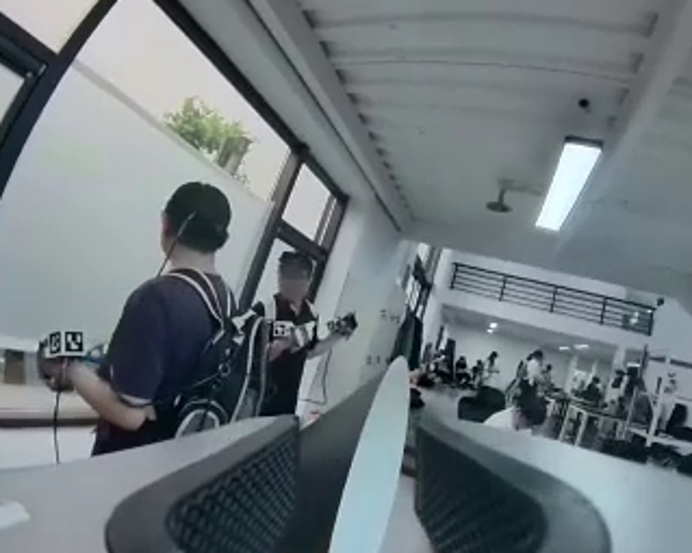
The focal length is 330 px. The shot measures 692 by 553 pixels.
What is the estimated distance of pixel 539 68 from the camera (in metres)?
1.27

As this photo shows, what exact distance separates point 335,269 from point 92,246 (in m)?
1.99

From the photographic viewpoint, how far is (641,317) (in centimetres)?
299.7

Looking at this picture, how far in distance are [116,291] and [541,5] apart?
2.37m

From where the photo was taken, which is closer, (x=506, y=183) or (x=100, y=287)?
(x=100, y=287)

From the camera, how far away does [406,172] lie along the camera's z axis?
2737 millimetres

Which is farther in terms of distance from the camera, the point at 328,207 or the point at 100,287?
the point at 328,207

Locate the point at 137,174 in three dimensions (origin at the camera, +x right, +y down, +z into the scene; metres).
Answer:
(-1.040, -0.496, 1.432)

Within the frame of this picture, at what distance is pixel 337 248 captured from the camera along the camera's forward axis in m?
3.03

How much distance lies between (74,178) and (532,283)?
4.04 meters

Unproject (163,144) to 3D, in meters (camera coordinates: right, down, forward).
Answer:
(-0.952, -0.677, 1.502)

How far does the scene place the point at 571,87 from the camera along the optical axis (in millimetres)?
1284

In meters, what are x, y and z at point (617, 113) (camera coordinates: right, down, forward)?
(1.409, -0.832, 1.276)

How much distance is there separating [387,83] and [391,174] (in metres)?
1.12

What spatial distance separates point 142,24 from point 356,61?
46.25 inches

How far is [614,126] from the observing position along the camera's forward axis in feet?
4.35

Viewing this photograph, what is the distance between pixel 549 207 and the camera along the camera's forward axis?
210.8cm

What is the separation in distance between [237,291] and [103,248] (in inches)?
39.31

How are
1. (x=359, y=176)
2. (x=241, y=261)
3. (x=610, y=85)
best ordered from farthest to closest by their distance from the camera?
1. (x=359, y=176)
2. (x=241, y=261)
3. (x=610, y=85)

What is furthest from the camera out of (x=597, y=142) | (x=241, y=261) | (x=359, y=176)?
(x=359, y=176)

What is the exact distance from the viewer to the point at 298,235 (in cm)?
264.0

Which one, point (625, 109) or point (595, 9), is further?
point (625, 109)

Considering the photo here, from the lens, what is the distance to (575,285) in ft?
10.73
